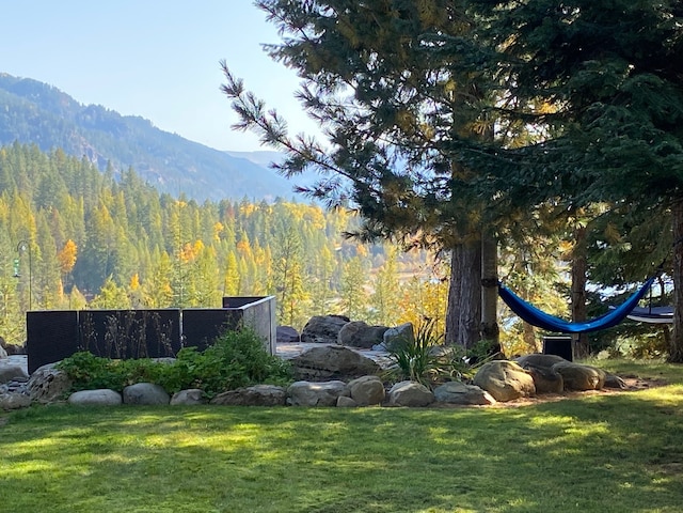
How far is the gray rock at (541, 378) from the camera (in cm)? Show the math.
Edge pixels: (524, 367), (563, 391)
Actual span ≈ 35.8 cm
Span in the image = sqrt((563 - 524)^2 + (391 - 367)^2) = 46 px
Focal length ≈ 700 px
Distance from the camera = focal length * actual span / span in the image = 700 * 35.8 / 46 = 544.8 cm
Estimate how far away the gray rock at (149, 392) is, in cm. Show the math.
Edge pixels: (122, 397), (170, 397)
Actual span ≈ 34.4 cm
Span in the image = 170 - 122 = 48 px
Distance from the camera = focal length * actual span / span in the image = 700 * 34.4 / 48 = 501.7 cm
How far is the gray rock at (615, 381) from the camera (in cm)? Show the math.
Edge pixels: (604, 380), (627, 385)
Actual span ≈ 18.7 cm
Span in the image = sqrt((627 - 604)^2 + (385 - 380)^2) = 24 px
Distance from the camera = focal length * actual span / span in the image = 700 * 18.7 / 24 = 545.4 cm
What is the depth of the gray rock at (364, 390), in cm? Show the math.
Edge pixels: (349, 390), (385, 390)
Actual span ≈ 26.2 cm
Span in the image = 385 - 349 = 36 px
Distance from the camera = focal length * actual span / span in the image = 700 * 26.2 / 36 = 509.4 cm
